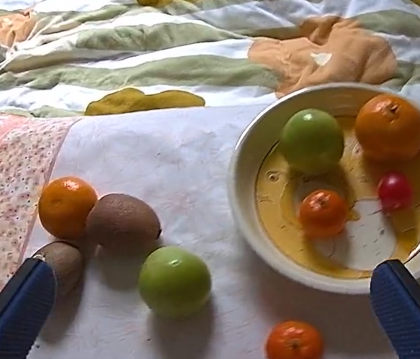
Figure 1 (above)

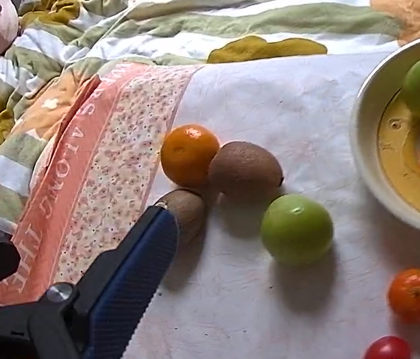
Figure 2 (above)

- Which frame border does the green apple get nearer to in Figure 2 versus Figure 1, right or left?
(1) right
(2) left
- (1) right
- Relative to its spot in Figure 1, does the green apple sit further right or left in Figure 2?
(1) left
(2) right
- (2) right
